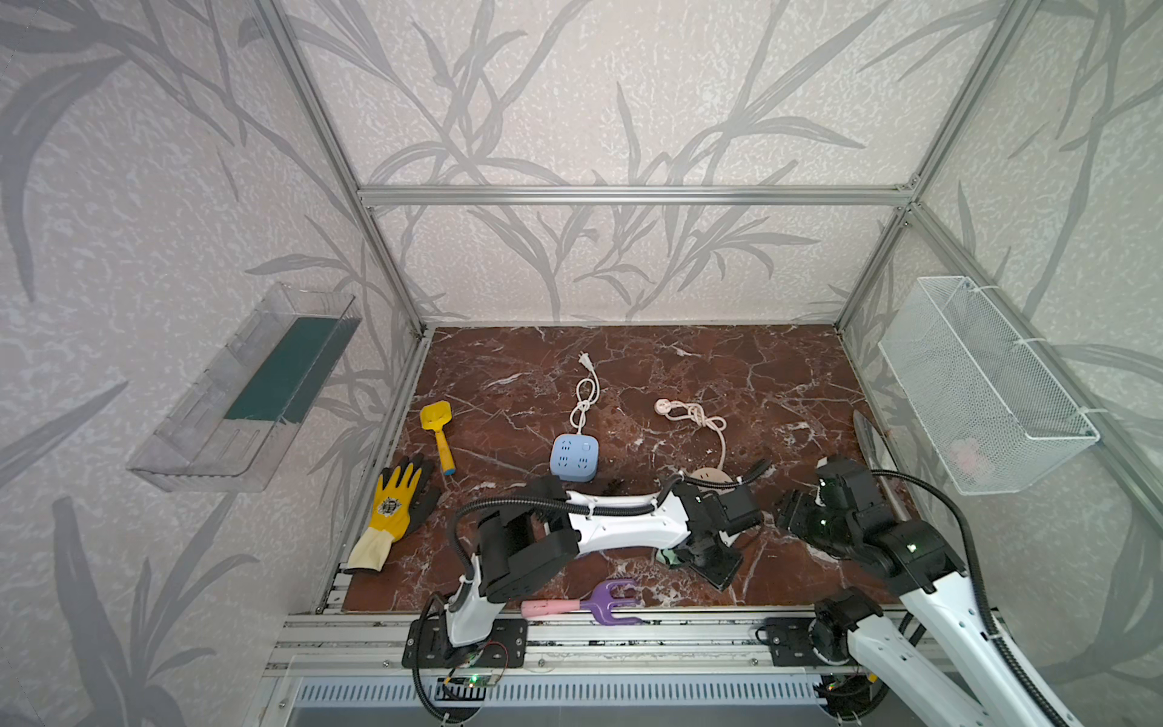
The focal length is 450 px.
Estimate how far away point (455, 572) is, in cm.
82.7
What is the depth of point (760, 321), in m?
1.267
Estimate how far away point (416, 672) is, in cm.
70.4
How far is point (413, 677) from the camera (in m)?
0.702
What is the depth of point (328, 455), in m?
0.904
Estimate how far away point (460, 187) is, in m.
0.963
